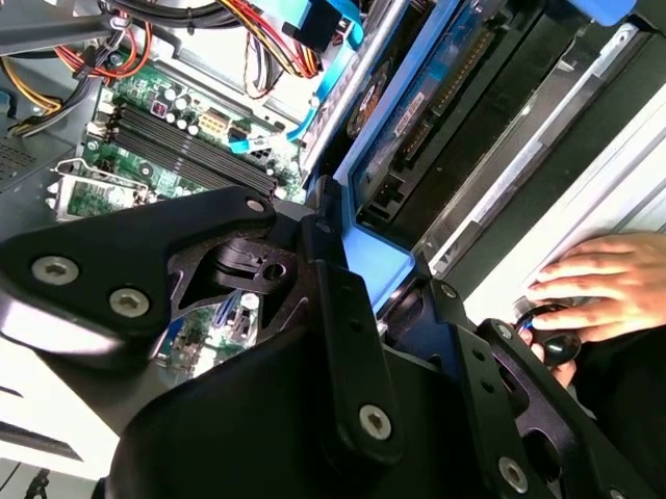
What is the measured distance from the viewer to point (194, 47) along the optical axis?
11.84 inches

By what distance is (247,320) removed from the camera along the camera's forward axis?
1.374 ft

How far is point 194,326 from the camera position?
0.43 m

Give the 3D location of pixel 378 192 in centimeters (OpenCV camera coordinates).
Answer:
(1.6, -1.9, 14.0)

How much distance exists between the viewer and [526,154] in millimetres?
180

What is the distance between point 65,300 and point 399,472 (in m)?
0.06

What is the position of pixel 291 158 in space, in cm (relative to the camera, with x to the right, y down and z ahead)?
(-3.2, -7.2, 33.3)

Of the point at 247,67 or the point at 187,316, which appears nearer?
the point at 247,67

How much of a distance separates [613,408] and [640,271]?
1.206 ft

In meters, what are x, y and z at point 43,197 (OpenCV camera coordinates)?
(-0.225, -0.039, 0.318)

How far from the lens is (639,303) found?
370 millimetres

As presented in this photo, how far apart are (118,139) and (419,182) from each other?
10.81 inches

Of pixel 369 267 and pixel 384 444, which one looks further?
pixel 369 267

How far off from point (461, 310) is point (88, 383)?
0.10 meters

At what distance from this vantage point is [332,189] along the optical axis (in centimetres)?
15.5

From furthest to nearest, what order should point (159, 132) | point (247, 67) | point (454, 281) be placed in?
point (159, 132) → point (247, 67) → point (454, 281)

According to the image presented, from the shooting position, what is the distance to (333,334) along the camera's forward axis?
0.254 feet

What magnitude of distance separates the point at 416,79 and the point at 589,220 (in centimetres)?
33.2

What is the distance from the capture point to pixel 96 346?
0.06 metres

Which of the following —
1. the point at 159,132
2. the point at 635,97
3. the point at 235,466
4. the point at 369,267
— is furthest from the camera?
the point at 159,132

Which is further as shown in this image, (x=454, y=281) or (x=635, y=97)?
(x=454, y=281)

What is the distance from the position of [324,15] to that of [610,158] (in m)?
0.34

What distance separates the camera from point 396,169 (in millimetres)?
137
